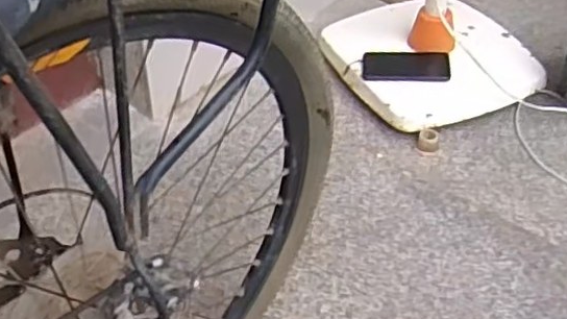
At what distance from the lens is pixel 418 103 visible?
3.909 ft

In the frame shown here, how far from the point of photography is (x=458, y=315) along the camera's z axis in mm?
941

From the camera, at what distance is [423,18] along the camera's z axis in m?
1.257

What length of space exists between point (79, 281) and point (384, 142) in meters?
0.721

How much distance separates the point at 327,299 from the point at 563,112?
603 millimetres

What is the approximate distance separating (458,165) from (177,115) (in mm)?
520

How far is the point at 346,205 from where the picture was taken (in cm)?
109.0

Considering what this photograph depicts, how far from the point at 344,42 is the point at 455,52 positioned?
21.8 centimetres

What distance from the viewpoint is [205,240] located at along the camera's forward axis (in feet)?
3.427

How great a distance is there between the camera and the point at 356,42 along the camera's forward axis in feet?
4.262

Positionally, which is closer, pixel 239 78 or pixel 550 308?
pixel 239 78

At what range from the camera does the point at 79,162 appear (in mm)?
363

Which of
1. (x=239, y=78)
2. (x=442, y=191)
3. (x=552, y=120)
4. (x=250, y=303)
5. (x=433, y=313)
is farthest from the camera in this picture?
(x=552, y=120)

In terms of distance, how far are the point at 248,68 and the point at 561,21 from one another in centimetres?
120.5

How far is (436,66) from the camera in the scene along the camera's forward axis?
1246 mm

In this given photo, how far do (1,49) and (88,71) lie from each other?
3.403ft

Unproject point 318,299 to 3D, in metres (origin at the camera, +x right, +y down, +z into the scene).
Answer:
(0.051, 0.202, 0.963)

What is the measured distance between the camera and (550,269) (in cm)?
99.2

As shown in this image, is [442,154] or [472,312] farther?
[442,154]

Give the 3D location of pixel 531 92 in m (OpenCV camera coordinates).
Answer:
(0.462, -0.125, 1.236)

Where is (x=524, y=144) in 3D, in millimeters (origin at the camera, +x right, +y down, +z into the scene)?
(435, -27, 1191)

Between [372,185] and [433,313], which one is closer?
[433,313]

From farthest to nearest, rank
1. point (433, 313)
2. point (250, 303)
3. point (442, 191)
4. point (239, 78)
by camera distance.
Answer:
point (442, 191) > point (433, 313) > point (250, 303) > point (239, 78)
